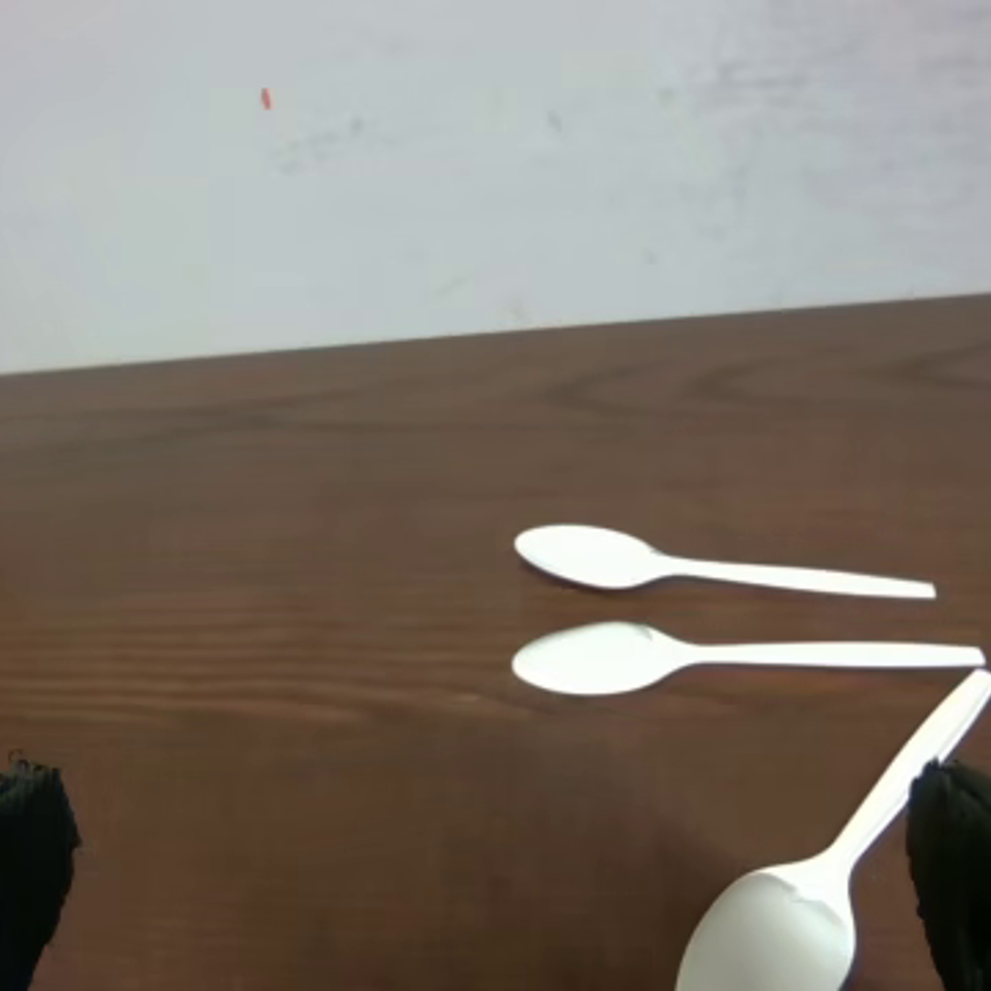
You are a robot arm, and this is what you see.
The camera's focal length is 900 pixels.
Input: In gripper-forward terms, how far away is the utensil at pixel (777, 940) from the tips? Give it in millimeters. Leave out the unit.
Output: 93
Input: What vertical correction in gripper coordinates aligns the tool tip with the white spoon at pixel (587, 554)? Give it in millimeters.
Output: 119 down
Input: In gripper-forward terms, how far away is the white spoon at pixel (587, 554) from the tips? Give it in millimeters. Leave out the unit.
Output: 264
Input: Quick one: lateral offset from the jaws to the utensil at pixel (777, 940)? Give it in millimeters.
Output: 81 right
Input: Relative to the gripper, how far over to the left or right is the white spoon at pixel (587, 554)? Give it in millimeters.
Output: 46 right
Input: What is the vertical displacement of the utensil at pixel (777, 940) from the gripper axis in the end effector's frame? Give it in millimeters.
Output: 141 down
